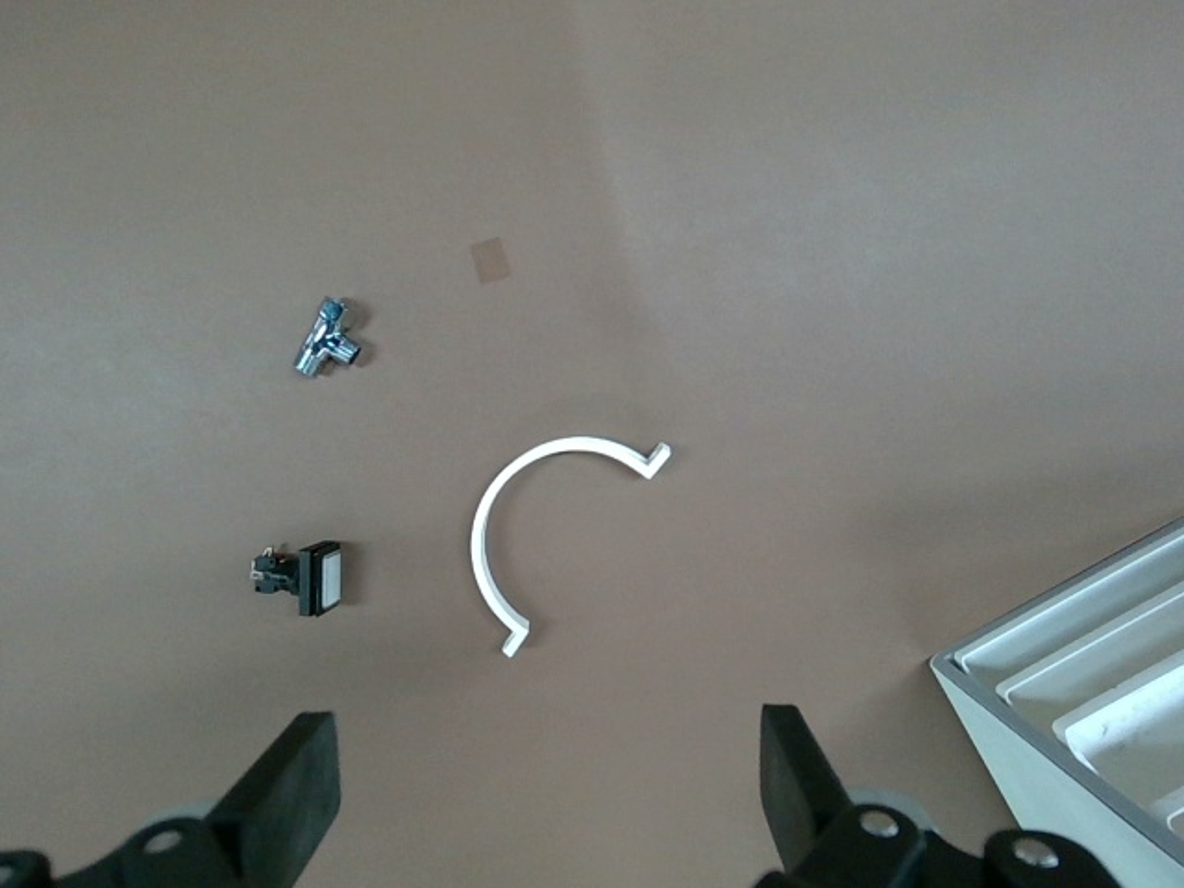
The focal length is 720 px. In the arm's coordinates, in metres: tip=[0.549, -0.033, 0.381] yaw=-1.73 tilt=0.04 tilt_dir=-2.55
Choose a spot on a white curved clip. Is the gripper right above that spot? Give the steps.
White curved clip: pixel (648, 467)
Going straight down, the gripper lands at: (572, 476)
Error right in the picture: about 0.056 m
Error up in the picture: about 0.008 m
Picture right, in the arm's axes = (cos(yaw), sin(yaw)) = (cos(-1.73), sin(-1.73)) = (-0.159, -0.987)
Picture up, in the arm's axes = (-sin(yaw), cos(yaw)) = (0.987, -0.159)
Move = error right * picture right + error up * picture up = 0.056 * (-0.159, -0.987) + 0.008 * (0.987, -0.159) = (-0.001, -0.057) m
Target = tip + move = (0.549, -0.033) + (-0.001, -0.057) = (0.548, -0.090) m
Length of the move = sqrt((-0.001)^2 + (-0.057)^2) = 0.057 m
Lined up (within 0.02 m)? 0.057 >= 0.02, so no
